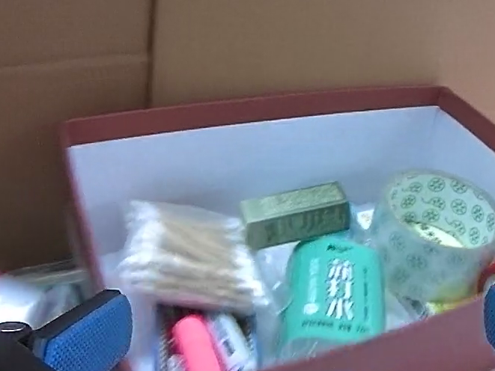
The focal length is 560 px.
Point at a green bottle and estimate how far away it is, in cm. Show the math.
Location: (335, 301)
Edge pixels: (290, 296), (383, 296)
Apparent size = 383 − 290 = 93 px
Actual size ≈ 5.1 cm
Depth = focal length × actual size / apparent size = 560 × 5.1 / 93 = 30.7 cm
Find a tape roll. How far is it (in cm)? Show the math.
Location: (444, 225)
Edge pixels: (374, 214), (491, 265)
Apparent size = √((491 − 374)² + (265 − 214)²) = 128 px
Actual size ≈ 8.2 cm
Depth = focal length × actual size / apparent size = 560 × 8.2 / 128 = 35.9 cm
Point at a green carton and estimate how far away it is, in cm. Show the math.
Location: (294, 212)
Edge pixels: (244, 227), (348, 204)
Apparent size = √((348 − 244)² + (227 − 204)²) = 107 px
Actual size ≈ 6.2 cm
Depth = focal length × actual size / apparent size = 560 × 6.2 / 107 = 32.4 cm
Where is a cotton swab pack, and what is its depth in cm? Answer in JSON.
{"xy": [189, 255], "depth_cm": 29.6}
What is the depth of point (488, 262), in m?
0.341
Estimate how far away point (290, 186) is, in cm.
40.4
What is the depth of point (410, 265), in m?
0.340
